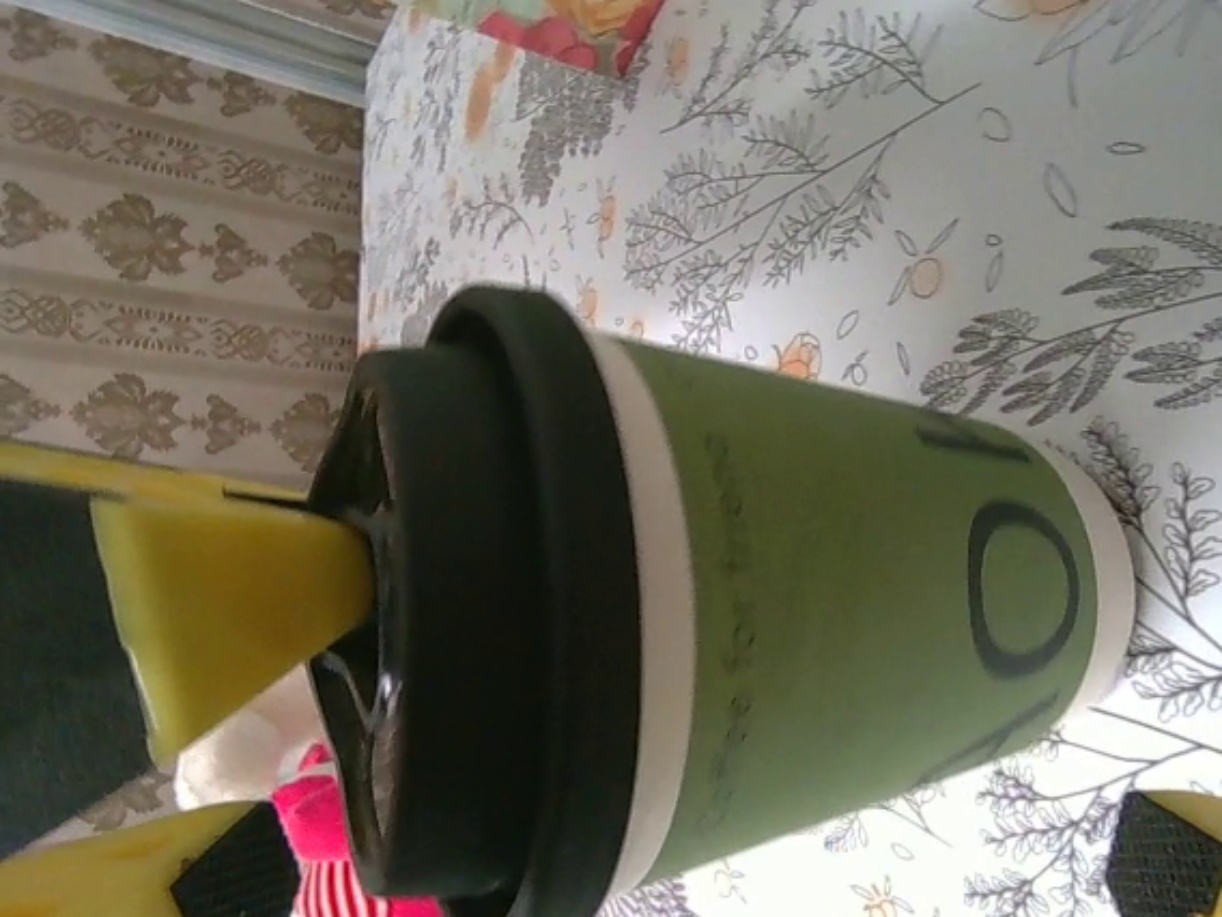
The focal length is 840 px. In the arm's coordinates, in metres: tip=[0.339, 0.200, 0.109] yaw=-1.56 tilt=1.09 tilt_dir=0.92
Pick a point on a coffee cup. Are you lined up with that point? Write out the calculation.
Coffee cup: pixel (861, 623)
Going straight down, the gripper lands at: (705, 836)
Error right in the image ≈ 0.004 m
Error up in the image ≈ 0.023 m
Image right, in the arm's axes = (cos(yaw), sin(yaw)) = (cos(-1.56), sin(-1.56)) = (0.011, -1.000)
Image up, in the arm's axes = (-sin(yaw), cos(yaw)) = (1.000, 0.011)
Move = error right × image right + error up × image up = 0.004 × (0.011, -1.000) + 0.023 × (1.000, 0.011) = (0.023, -0.004) m
Target = tip + move = (0.339, 0.200) + (0.023, -0.004) = (0.362, 0.196) m
Distance to move = √(0.023² + (-0.004)²) = 0.023 m
Lined up (within 0.02 m)? 0.023 ≥ 0.02, so no
